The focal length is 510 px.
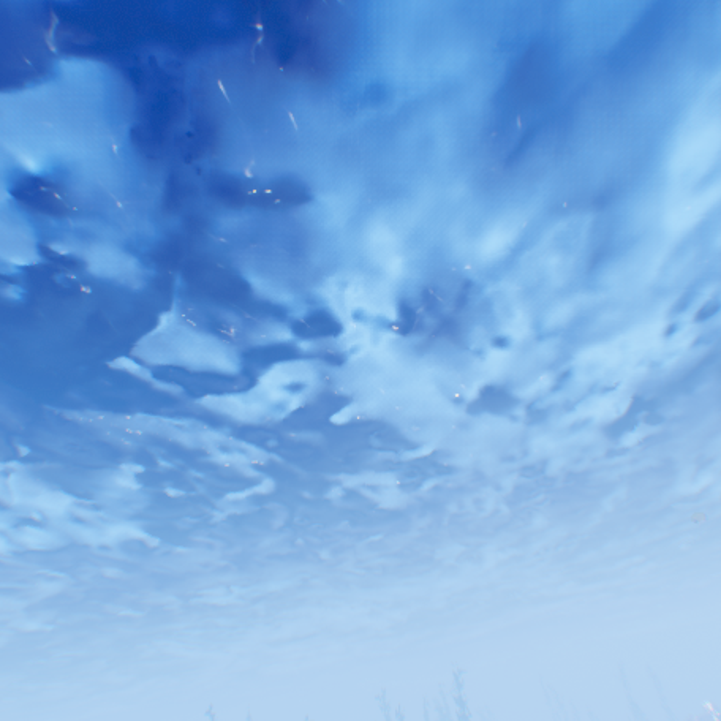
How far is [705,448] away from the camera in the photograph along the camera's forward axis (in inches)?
836

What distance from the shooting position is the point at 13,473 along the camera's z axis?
1454 centimetres

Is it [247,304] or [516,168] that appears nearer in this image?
[516,168]

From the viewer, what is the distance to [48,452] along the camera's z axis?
1393cm

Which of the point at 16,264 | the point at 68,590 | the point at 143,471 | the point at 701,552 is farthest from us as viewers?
the point at 701,552

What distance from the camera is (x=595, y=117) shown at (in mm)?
8032

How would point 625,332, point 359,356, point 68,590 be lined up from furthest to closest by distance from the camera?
1. point 68,590
2. point 625,332
3. point 359,356

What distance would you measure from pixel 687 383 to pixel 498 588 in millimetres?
26553

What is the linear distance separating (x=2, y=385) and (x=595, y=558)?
3523 cm

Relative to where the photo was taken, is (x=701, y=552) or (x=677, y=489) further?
(x=701, y=552)

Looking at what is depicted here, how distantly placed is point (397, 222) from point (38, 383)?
29.1ft

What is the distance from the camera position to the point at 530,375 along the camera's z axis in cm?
1444

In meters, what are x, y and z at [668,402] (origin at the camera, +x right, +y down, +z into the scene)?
(10.18, 1.30, 17.21)

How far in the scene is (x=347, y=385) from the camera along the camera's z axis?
13421 mm

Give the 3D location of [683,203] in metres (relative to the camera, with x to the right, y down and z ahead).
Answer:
(6.40, -3.15, 9.91)

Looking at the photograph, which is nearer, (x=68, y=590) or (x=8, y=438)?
(x=8, y=438)

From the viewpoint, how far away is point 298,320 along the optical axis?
1102cm

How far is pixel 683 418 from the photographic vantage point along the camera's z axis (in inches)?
727

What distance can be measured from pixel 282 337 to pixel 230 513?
34.1 feet

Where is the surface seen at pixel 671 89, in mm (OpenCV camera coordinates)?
(4967, -4360, 7815)

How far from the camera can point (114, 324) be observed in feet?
33.7

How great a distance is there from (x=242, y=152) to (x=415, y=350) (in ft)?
21.8

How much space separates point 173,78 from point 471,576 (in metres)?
33.4
